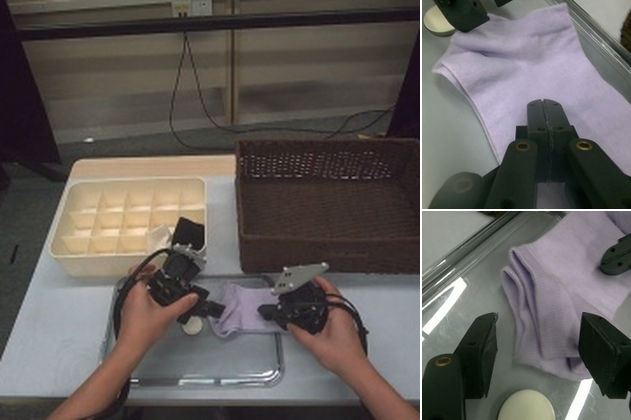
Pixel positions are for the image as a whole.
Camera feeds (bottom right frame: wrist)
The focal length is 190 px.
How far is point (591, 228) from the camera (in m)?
0.161
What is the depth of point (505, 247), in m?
0.140
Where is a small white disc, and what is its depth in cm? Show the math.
Pixel: (525, 407)
Opposite edges: (502, 404), (551, 404)
Apparent size = 551 − 502 = 49 px
True size ≈ 3.0 cm
Depth = focal length × true size / apparent size = 190 × 3.0 / 49 = 11.6 cm
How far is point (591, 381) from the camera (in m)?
0.133
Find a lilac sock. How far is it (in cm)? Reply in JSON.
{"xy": [560, 298], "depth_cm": 10.5}
